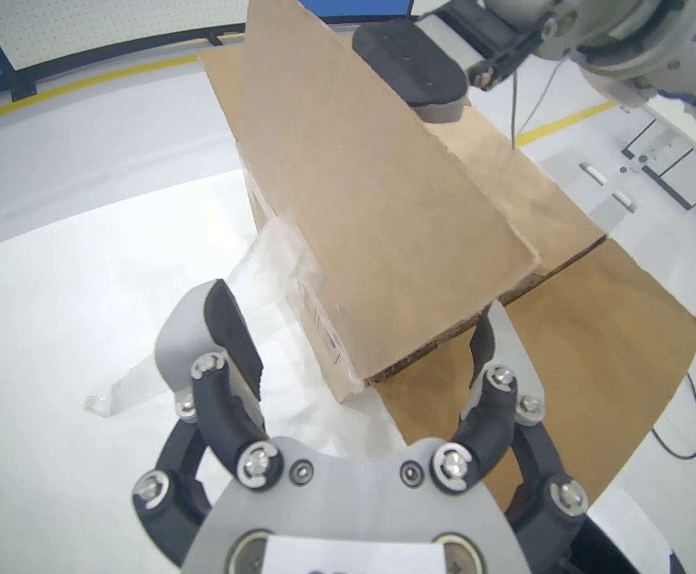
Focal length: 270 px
Distance of pixel (382, 406) from camera < 70 centimeters? True or false? Answer: True
What is the direct line distance between pixel (441, 99) and pixel (382, 406)? Tell me briefly. Answer: I'd say 29.2 centimeters.
How much is the distance from pixel (406, 61) to pixel (115, 274)? Tell me briefly. Answer: Approximately 39.8 centimeters.
How much farther than pixel (406, 61) is pixel (504, 171) from the camera? Tell me briefly. Answer: My estimate is 17.1 centimeters.
Please tell me the depth of pixel (198, 76) as seen from the camera. Tell me briefly. Answer: Maybe 151.8 centimeters.
Estimate how far from the lens pixel (473, 433) is. Tell me briefly. Answer: Around 6.7 centimeters.
